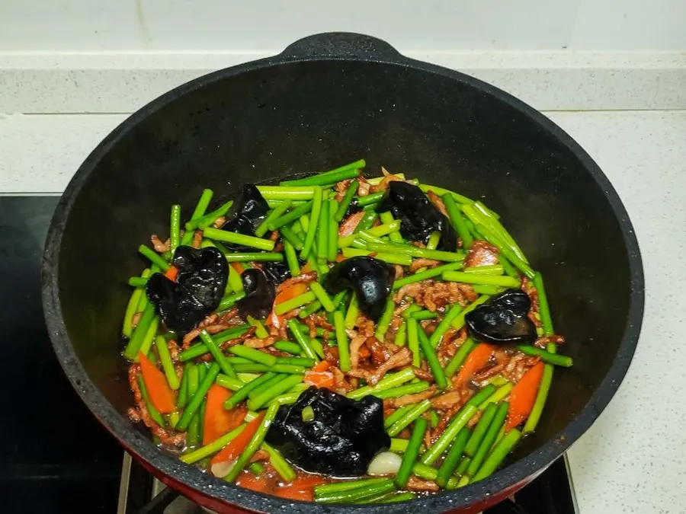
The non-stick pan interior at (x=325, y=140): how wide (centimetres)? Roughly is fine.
31 centimetres.

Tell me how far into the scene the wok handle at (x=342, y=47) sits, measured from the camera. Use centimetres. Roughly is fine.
63 centimetres.

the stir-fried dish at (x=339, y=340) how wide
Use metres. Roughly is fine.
0.25 metres.

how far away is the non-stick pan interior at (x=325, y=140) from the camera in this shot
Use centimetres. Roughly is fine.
68 centimetres.

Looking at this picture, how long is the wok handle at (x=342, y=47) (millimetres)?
65 millimetres.

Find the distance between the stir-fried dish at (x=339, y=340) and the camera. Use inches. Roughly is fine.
24 inches.

